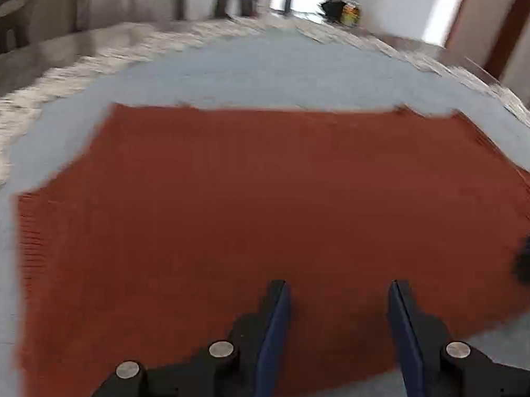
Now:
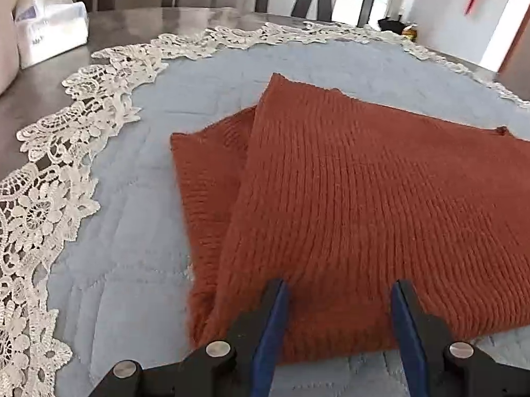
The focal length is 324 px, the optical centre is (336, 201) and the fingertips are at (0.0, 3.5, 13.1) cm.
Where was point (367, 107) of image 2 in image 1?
[221, 115]
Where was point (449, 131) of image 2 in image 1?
[331, 122]
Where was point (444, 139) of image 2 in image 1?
[323, 133]
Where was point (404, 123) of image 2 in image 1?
[268, 124]
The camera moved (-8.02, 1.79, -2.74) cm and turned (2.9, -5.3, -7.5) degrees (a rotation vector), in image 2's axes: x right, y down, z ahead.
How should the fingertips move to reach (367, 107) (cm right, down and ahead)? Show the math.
In image 1: (221, 115)
Lens distortion: too large to triangulate
Estimated depth ≈ 24.3 cm
Right of the camera ≈ 2.4 cm
Down from the camera ≈ -7.3 cm
Offset = (right, down, depth) - fingertips = (2.4, -7.3, 24.3) - (0.0, 3.5, 13.1) = (2.4, -10.8, 11.2) cm
If I closed now, would that point be between the fingertips? no
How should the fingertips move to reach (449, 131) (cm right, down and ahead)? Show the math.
In image 1: (331, 122)
Lens distortion: too large to triangulate
Estimated depth ≈ 26.0 cm
Right of the camera ≈ 9.6 cm
Down from the camera ≈ -6.0 cm
Offset = (right, down, depth) - fingertips = (9.6, -6.0, 26.0) - (0.0, 3.5, 13.1) = (9.6, -9.5, 12.9) cm
If I closed now, would that point be between the fingertips? no
